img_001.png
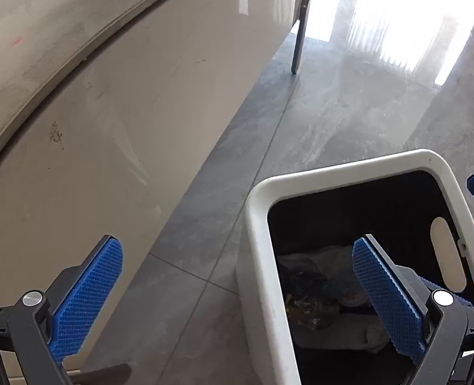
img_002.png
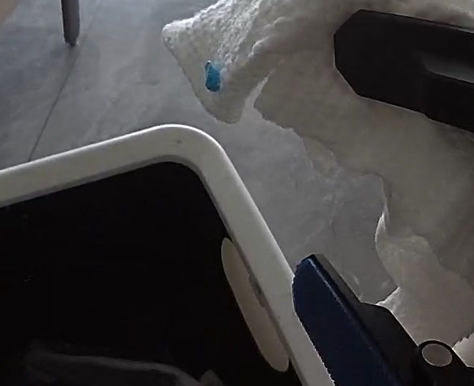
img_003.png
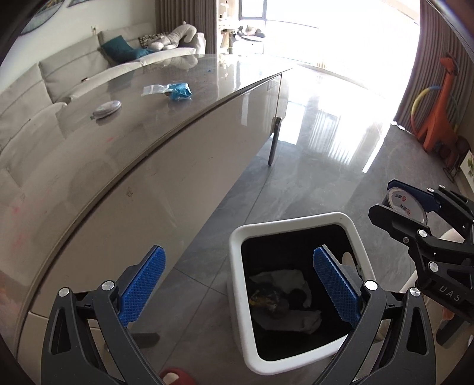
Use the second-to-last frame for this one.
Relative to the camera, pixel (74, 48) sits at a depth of 67.2 cm.
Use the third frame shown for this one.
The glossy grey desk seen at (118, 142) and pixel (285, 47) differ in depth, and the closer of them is the glossy grey desk seen at (118, 142).
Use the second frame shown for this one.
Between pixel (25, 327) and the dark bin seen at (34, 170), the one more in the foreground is the dark bin seen at (34, 170).
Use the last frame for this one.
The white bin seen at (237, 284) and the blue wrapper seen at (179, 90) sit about 28.0 cm from each other.
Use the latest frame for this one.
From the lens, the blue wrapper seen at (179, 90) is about 23.0 cm away.
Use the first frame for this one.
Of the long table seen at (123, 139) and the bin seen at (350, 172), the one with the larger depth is the bin.
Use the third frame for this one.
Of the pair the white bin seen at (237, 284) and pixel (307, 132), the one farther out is pixel (307, 132).
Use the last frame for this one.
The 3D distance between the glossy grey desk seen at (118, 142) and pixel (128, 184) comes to 6.3 cm.
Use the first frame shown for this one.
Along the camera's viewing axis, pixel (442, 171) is 22.0 cm out.
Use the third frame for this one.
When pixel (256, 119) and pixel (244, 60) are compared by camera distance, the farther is pixel (244, 60).
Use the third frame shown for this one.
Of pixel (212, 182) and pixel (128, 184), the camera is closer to pixel (128, 184).
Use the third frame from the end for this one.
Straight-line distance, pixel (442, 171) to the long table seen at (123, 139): 28.0 cm.
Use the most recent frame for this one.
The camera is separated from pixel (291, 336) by 30.3 cm.
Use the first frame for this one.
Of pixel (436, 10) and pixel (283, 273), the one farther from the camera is pixel (436, 10).
